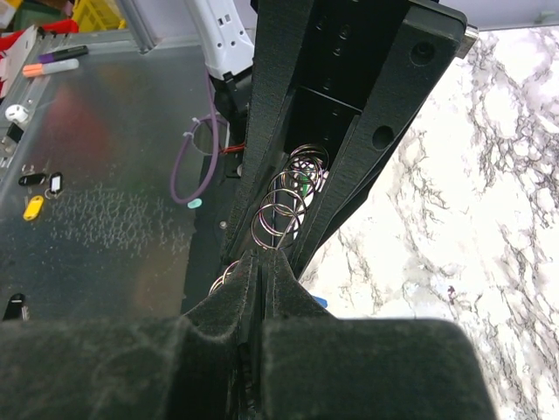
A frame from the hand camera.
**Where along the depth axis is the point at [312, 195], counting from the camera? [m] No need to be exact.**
I'd estimate 0.17 m.

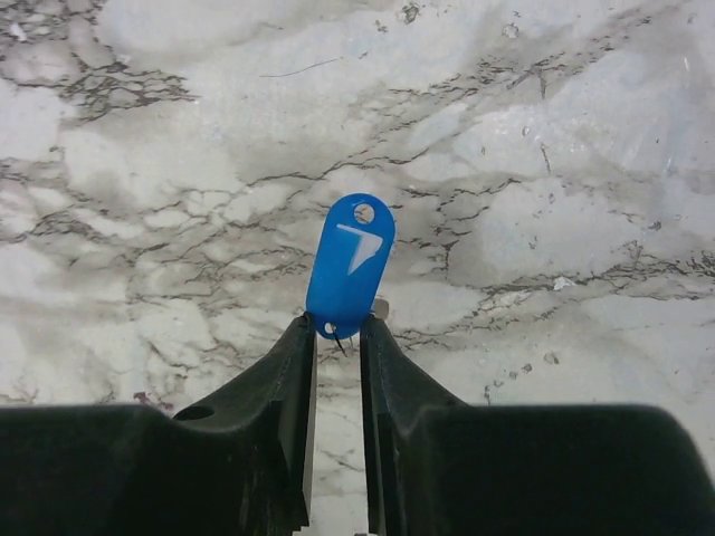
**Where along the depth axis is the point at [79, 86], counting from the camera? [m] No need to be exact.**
I'd estimate 0.21 m.

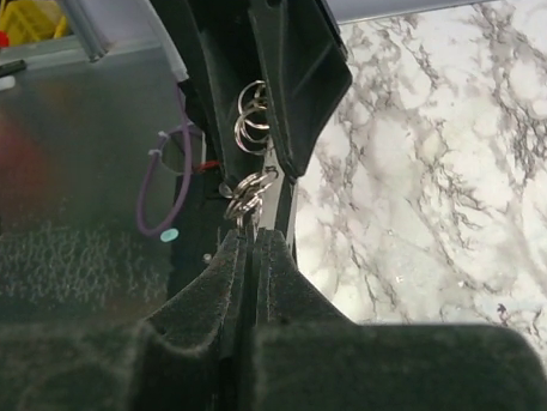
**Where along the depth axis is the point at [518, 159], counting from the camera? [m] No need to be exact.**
I'd estimate 0.58 m.

